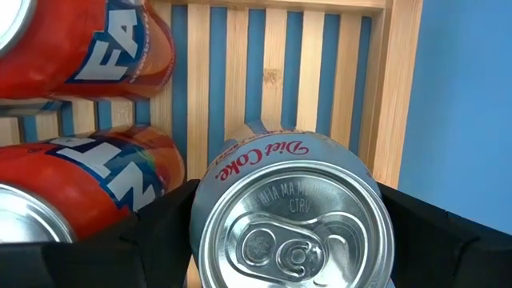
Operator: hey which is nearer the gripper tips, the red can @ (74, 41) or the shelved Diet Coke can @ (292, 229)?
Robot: The shelved Diet Coke can
